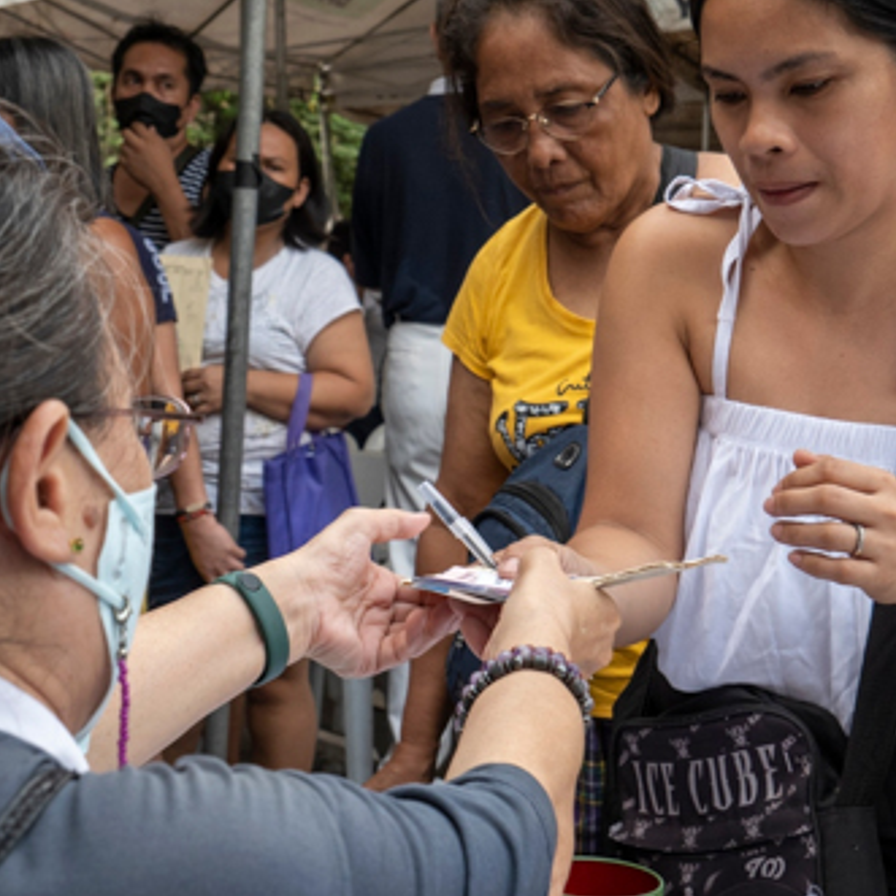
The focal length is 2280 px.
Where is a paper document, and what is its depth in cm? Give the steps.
Pixel: (504, 588)
Endpoints: (415, 586), (724, 561)
Size in the image = √((724 − 415)² + (586 − 561)²) = 310 px
Real size ≈ 17.2 cm
Distance = focal length × real size / size in the image = 2280 × 17.2 / 310 = 126.5 cm
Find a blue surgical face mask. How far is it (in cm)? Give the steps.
Pixel: (112, 569)
Endpoints: (74, 423), (123, 764)
Size in the image = √((123 − 74)² + (764 − 423)²) = 345 px
Real size ≈ 15.6 cm
Distance = focal length × real size / size in the image = 2280 × 15.6 / 345 = 103.1 cm
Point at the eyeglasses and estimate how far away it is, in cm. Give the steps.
Pixel: (548, 123)
Endpoints: (483, 142), (618, 77)
Size in the image = √((618 − 483)² + (142 − 77)²) = 150 px
Real size ≈ 12.0 cm
Distance = focal length × real size / size in the image = 2280 × 12.0 / 150 = 182.4 cm
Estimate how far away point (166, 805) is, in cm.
90.6
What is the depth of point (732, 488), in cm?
145.7
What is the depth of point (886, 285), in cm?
144.1
